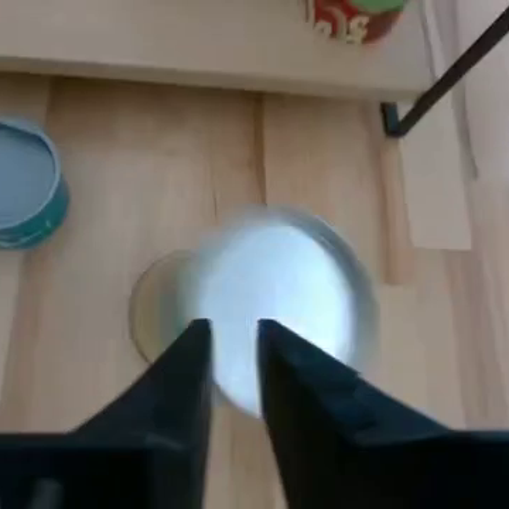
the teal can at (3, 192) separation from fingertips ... 0.178 metres
